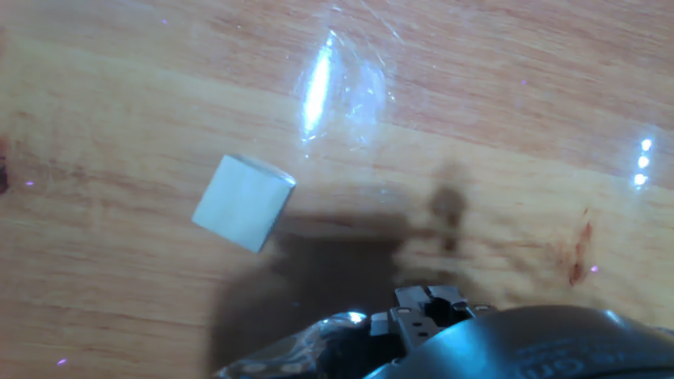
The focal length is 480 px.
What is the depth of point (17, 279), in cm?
35.6
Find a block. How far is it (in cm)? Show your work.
Location: (249, 190)
Endpoints: (210, 183), (277, 216)
Size in pixels = sqrt((277 - 210)**2 + (216 - 183)**2) = 75 px
True size ~ 4.8 cm
Depth = focal length * true size / size in pixels = 480 * 4.8 / 75 = 30.7 cm
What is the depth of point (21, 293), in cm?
35.7
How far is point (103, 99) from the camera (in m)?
0.347
